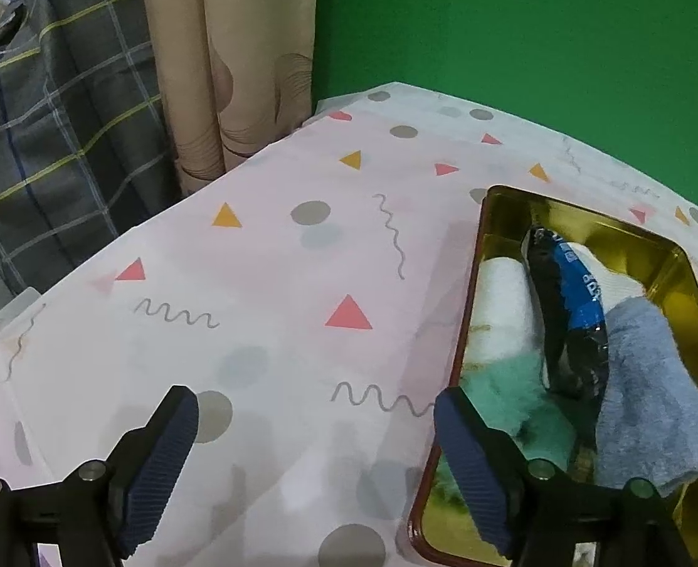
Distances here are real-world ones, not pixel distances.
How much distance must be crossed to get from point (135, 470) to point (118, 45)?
70.4 centimetres

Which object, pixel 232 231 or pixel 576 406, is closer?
pixel 576 406

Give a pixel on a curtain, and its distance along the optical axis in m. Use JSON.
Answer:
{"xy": [224, 21], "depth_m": 0.332}

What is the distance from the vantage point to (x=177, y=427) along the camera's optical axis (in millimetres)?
92

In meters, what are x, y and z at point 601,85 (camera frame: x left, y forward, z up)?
(-0.315, 0.354, 0.240)

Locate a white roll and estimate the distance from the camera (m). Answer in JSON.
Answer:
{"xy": [503, 297], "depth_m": 0.205}

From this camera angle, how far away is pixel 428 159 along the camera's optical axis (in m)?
0.37

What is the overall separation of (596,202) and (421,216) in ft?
0.65

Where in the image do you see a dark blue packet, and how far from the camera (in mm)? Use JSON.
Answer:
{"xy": [569, 303], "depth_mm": 178}

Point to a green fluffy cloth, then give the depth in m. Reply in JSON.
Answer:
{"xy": [513, 397], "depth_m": 0.154}

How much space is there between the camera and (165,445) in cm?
8.3

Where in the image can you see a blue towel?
(651, 404)

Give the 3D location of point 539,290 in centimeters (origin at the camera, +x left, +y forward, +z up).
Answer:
(-10.9, 20.2, -0.4)

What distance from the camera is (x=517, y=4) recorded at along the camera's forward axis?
0.36m

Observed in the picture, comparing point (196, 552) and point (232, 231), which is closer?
point (196, 552)

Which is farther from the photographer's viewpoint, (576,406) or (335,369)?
(335,369)

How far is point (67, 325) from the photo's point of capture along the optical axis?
229 millimetres

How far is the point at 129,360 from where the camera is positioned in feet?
0.70

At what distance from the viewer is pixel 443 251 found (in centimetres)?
27.6

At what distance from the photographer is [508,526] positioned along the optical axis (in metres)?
0.06

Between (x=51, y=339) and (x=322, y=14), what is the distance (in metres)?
0.60

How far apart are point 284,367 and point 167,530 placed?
0.11m
